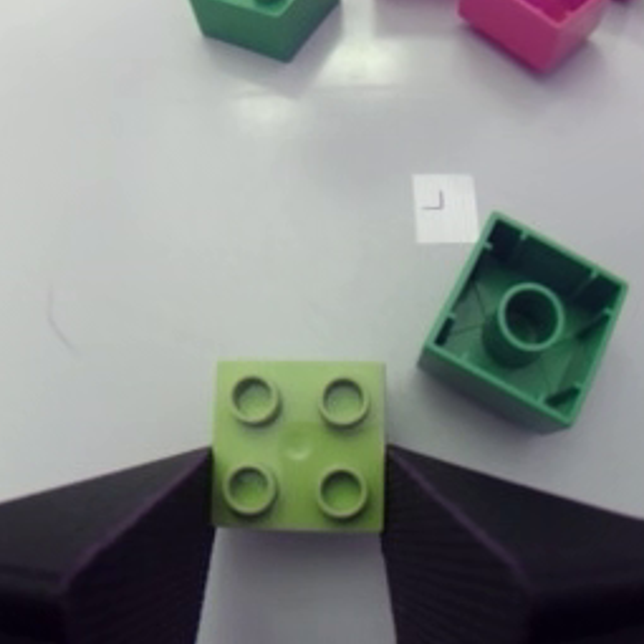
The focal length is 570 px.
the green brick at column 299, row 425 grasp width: 30 millimeters.
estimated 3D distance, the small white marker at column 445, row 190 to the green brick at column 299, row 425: 69 millimeters.
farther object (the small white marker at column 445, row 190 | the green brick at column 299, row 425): The small white marker.
